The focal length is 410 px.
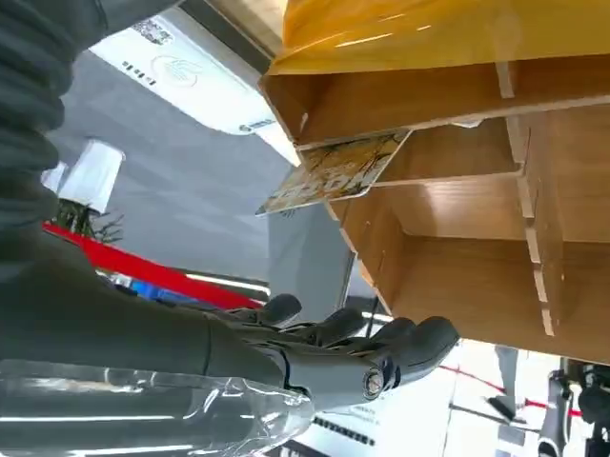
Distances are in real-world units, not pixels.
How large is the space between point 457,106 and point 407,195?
0.109 m

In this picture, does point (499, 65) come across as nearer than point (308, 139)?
Yes

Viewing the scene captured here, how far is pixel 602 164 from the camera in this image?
6.94 inches

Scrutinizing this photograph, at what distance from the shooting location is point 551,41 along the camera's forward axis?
0.360ft

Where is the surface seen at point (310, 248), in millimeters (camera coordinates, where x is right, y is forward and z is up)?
(18, 1246, -62)

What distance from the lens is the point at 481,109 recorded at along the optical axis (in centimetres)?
13.7

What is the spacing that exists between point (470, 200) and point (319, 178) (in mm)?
112

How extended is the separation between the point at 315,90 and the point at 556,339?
176mm

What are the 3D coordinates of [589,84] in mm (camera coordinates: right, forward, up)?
(86, 118, 44)

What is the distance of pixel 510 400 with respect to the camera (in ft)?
10.301

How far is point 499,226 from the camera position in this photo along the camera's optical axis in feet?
0.770

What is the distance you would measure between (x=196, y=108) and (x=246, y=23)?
72 mm

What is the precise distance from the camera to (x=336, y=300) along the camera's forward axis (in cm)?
138.6

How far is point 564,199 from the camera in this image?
199 mm

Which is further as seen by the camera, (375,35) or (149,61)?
(149,61)

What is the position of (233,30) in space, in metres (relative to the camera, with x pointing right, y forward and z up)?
(-0.041, 0.241, 0.114)

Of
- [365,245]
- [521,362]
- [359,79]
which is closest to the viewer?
[359,79]

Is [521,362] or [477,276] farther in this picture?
[521,362]

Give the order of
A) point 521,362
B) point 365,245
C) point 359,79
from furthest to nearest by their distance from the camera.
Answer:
point 521,362 > point 365,245 > point 359,79

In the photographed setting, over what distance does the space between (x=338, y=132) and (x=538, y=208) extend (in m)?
0.091

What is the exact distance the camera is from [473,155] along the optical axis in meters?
0.160

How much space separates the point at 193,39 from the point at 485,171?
0.168 meters

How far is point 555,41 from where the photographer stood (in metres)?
0.109
